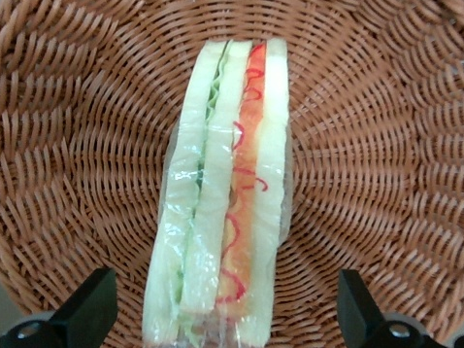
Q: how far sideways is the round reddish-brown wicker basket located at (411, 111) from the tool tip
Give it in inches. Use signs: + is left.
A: -4.2
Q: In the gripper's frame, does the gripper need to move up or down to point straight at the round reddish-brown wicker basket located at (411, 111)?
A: up
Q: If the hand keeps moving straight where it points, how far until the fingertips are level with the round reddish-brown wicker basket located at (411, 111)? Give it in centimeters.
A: 8.0
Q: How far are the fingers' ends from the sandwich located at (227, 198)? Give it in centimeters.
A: 3.7
